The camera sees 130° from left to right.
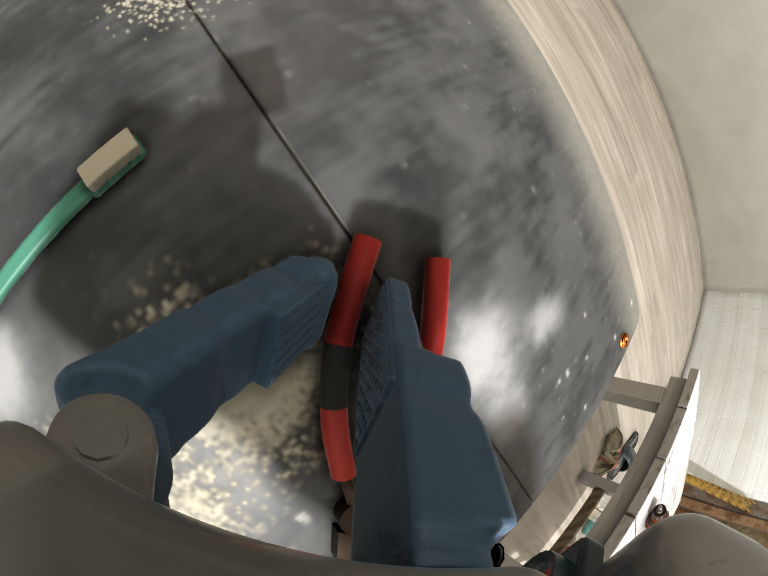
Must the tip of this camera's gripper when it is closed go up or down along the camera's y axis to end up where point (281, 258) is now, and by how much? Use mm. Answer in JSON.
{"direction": "up", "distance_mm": 21}

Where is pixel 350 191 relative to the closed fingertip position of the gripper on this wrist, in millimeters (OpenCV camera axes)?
(-10, -52, 3)

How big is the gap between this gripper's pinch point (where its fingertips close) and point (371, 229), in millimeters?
36

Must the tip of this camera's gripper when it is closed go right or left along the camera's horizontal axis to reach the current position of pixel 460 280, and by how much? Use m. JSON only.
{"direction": "right", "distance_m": 0.046}

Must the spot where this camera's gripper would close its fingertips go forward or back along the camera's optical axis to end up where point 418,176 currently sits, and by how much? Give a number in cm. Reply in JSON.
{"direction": "forward", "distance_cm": 1.9}

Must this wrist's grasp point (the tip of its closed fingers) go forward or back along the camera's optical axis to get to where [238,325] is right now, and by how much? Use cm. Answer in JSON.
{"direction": "back", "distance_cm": 6.7}

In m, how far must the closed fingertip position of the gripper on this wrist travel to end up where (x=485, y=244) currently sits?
0.082

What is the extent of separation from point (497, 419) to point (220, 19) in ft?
0.894

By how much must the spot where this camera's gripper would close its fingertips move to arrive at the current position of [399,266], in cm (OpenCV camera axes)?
(1.3, -1.9, 1.6)

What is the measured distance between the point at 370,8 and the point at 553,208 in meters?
0.179

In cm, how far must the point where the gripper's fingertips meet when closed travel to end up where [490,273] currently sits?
8.1

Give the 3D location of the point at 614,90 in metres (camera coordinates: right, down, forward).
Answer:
(0.849, -0.727, 0.897)

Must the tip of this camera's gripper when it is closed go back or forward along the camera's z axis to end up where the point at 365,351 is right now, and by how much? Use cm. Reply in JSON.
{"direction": "back", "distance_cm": 1.9}

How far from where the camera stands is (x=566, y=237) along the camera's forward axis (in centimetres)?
22.6

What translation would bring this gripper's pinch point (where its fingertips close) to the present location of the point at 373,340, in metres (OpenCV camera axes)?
(0.002, 0.010, -0.026)

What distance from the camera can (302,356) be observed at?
13.9cm

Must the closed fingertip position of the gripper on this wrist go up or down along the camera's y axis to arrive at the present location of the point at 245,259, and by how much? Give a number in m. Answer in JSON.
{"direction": "up", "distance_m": 0.020}

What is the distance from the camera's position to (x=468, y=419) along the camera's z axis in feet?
0.223

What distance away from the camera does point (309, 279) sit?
0.112m

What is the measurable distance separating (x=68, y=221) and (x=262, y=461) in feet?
0.428
